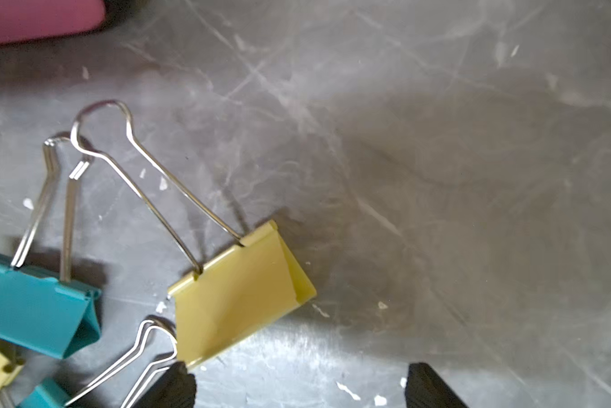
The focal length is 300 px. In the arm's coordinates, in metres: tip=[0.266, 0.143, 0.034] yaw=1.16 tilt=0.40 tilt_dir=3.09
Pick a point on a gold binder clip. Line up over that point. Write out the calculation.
Gold binder clip: at (236, 292)
Going straight down, the gripper lands at: (306, 330)
Offset right in the image: about -0.025 m
Offset up in the image: about 0.019 m
Image right, in the arm's axes = (cos(yaw), sin(yaw)) = (cos(1.16), sin(1.16)) = (0.399, 0.917)
Image up, in the arm's axes = (-sin(yaw), cos(yaw)) = (-0.917, 0.399)
Move = offset right * image right + offset up * image up = -0.025 * (0.399, 0.917) + 0.019 * (-0.917, 0.399) = (-0.027, -0.015) m
Target = tip + move = (0.266, 0.143) + (-0.027, -0.015) = (0.239, 0.128) m
Distance to move = sqrt((-0.027)^2 + (-0.015)^2) = 0.031 m
Lined up already (within 0.02 m)? 0.031 >= 0.02, so no
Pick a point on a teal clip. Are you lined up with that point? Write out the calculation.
Teal clip: at (29, 306)
Going straight down, the gripper lands at: (306, 330)
Offset right in the image: about -0.114 m
Offset up in the image: about 0.008 m
Image right, in the arm's axes = (cos(yaw), sin(yaw)) = (cos(1.16), sin(1.16)) = (0.399, 0.917)
Image up, in the arm's axes = (-sin(yaw), cos(yaw)) = (-0.917, 0.399)
Move = offset right * image right + offset up * image up = -0.114 * (0.399, 0.917) + 0.008 * (-0.917, 0.399) = (-0.053, -0.101) m
Target = tip + move = (0.266, 0.143) + (-0.053, -0.101) = (0.213, 0.042) m
Distance to move = sqrt((-0.053)^2 + (-0.101)^2) = 0.114 m
Lined up (within 0.02 m)? 0.114 >= 0.02, so no
